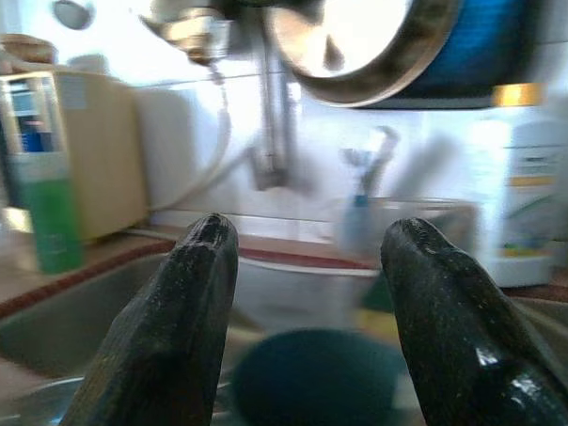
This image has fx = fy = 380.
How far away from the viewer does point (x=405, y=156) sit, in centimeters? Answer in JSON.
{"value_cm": 53.8}
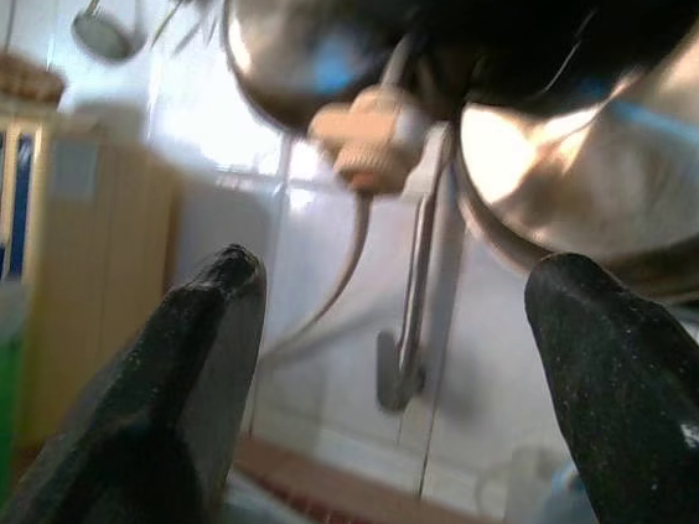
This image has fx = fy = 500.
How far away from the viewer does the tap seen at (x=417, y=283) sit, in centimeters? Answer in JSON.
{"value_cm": 43.8}
